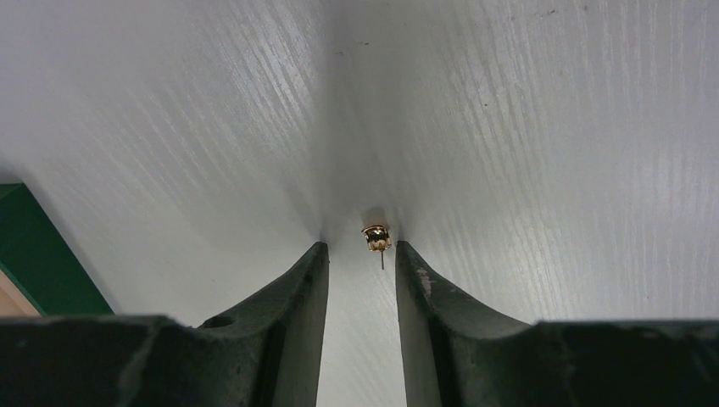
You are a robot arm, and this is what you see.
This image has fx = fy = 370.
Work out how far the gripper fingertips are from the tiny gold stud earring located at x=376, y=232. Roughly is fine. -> It measures 1 centimeter.
